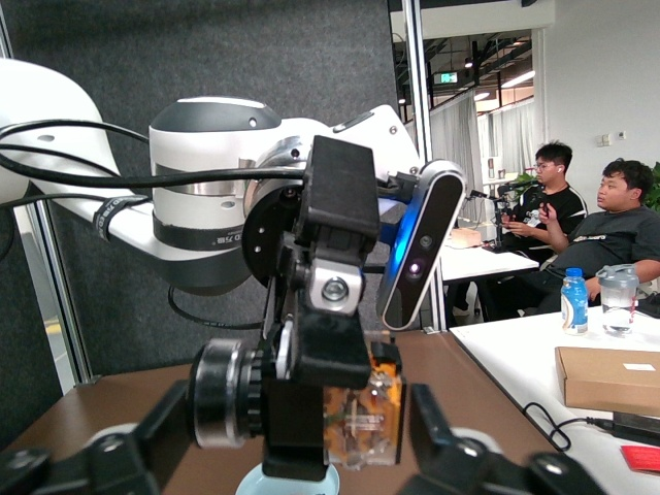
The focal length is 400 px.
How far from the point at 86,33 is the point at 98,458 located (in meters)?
1.461

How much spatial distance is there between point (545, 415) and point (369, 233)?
2.852ft

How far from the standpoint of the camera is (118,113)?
1.227m

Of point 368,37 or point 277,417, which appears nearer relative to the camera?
point 277,417

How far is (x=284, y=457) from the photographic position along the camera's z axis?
0.489ft

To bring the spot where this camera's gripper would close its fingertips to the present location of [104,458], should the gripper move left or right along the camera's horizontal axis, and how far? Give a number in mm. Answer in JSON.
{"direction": "left", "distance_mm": 48}

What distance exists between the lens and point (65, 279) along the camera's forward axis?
122.6 cm

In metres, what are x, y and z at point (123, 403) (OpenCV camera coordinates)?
(-0.583, 0.430, 1.102)

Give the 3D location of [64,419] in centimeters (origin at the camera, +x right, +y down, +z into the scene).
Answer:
(-71.8, 45.5, 105.8)

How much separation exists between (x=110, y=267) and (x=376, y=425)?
1363 mm

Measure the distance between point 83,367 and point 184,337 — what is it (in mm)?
315

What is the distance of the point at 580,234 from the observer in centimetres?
221.0

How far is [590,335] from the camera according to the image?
3.789 feet

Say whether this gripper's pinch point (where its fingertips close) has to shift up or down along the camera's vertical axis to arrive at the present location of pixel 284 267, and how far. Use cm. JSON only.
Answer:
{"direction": "up", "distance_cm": 5.0}

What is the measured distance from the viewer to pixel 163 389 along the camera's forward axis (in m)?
1.164

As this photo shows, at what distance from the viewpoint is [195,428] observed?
0.140 m

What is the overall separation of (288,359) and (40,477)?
74 mm

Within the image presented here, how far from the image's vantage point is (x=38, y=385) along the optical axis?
1.177 meters

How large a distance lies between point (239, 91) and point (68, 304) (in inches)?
33.53

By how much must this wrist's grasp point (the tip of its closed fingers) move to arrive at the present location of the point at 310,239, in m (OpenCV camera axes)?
(0.001, -0.064, 0.011)

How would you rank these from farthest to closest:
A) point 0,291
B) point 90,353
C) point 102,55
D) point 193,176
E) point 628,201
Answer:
point 628,201
point 90,353
point 102,55
point 0,291
point 193,176

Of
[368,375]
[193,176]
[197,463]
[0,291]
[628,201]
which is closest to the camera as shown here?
[368,375]

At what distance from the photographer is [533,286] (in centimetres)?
221.2

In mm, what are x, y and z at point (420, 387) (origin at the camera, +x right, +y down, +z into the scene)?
(31, 48, 140)

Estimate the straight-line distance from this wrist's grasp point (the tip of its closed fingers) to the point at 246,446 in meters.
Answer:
0.796

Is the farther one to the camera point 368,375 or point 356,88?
point 356,88

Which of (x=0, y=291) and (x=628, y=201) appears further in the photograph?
(x=628, y=201)
